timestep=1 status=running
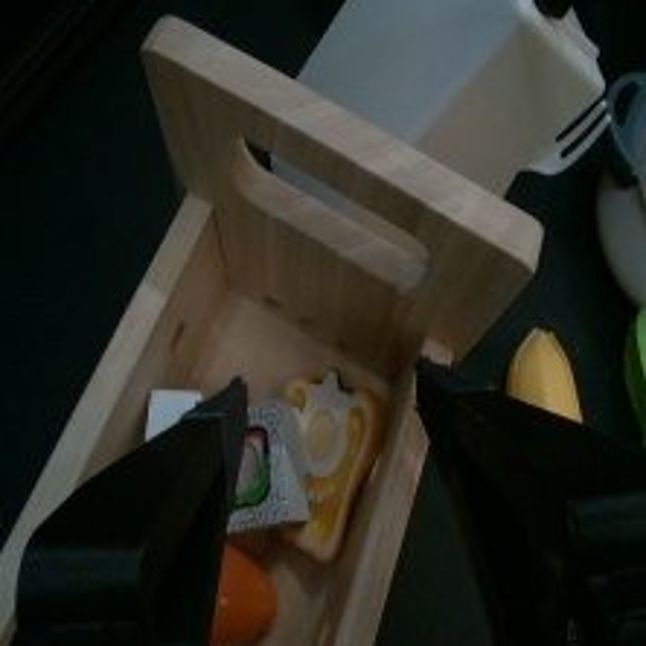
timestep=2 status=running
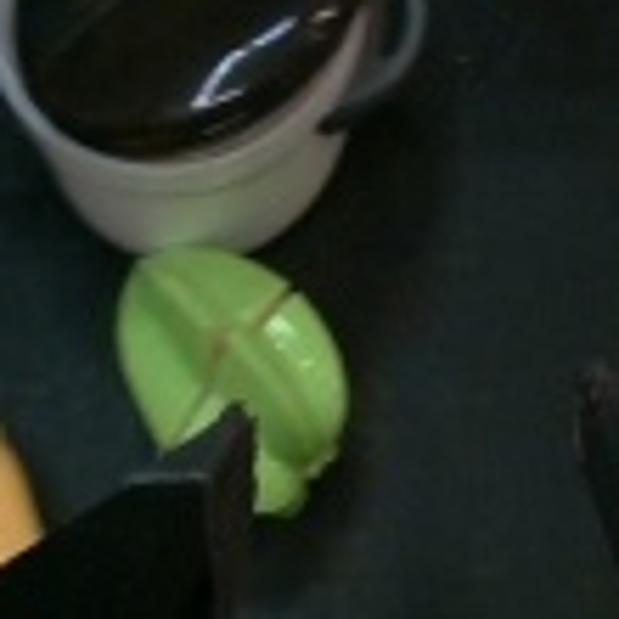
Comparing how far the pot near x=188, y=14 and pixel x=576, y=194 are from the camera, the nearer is the pot near x=188, y=14.
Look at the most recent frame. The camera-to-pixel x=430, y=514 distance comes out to 266 millimeters.
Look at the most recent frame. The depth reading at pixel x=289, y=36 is 238 millimeters.
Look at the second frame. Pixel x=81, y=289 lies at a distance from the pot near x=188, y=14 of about 89 millimeters.
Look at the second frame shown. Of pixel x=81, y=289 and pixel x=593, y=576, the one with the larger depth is pixel x=81, y=289.
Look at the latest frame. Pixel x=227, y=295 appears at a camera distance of 250 millimeters.
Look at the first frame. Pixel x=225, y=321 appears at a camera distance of 246 millimeters.
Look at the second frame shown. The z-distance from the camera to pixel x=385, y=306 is 288 millimeters.
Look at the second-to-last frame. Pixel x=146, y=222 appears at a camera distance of 263 millimeters.
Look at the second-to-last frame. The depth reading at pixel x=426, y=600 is 223 millimeters.
